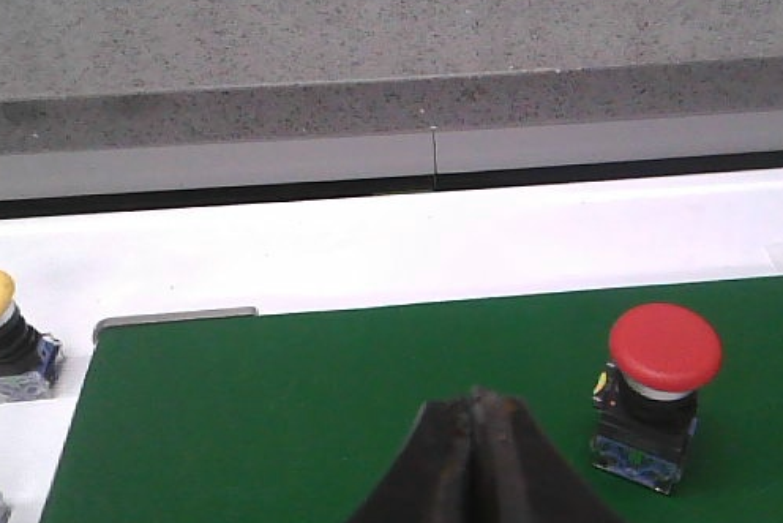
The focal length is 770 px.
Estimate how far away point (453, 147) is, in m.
0.535
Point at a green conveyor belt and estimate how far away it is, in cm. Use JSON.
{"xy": [229, 438], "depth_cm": 33.8}
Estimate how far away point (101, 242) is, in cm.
51.7
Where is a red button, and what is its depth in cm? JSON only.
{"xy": [663, 346], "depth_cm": 27.3}
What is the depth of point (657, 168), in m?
0.563
